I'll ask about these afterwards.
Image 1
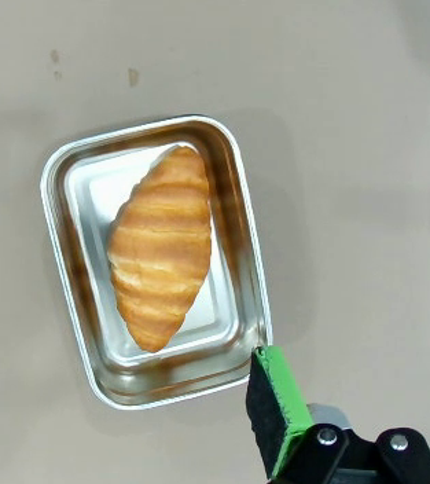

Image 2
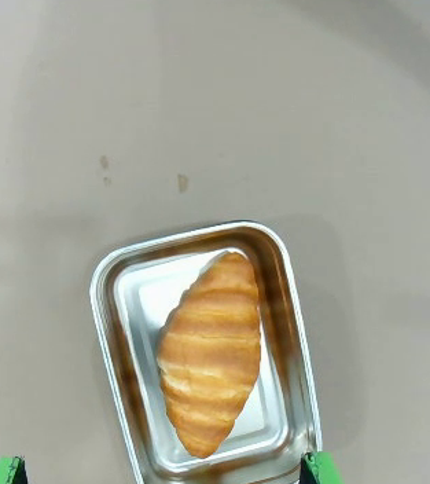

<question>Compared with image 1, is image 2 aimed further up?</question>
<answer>yes</answer>
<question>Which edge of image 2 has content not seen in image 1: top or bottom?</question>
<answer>top</answer>
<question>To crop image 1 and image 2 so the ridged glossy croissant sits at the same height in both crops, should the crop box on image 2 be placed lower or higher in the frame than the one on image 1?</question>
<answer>lower</answer>
